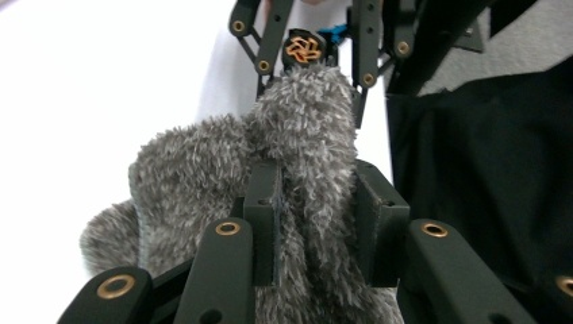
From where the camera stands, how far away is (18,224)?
15.9 centimetres

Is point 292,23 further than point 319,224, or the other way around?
point 292,23

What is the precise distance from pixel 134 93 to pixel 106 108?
0.066 feet

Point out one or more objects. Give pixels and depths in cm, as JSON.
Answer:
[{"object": "grey fuzzy cloth", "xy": [195, 176], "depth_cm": 10.1}]

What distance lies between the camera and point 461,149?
11.03 inches

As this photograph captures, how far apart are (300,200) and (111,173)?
5.49 inches

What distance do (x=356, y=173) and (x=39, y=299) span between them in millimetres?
172

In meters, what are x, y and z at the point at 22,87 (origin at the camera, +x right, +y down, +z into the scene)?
(-0.169, -0.048, 0.186)

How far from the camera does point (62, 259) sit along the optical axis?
0.514 ft

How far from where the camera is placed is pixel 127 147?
7.26 inches

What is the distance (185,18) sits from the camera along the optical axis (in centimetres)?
22.7

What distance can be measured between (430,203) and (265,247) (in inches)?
9.60

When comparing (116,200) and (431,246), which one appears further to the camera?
(116,200)

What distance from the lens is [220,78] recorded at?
214mm

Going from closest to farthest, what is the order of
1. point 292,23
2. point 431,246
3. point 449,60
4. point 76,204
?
1. point 431,246
2. point 76,204
3. point 292,23
4. point 449,60

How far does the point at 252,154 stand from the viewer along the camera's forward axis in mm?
104

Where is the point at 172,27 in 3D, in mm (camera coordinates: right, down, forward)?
(-87, -103, 222)

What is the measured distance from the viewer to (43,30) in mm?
203
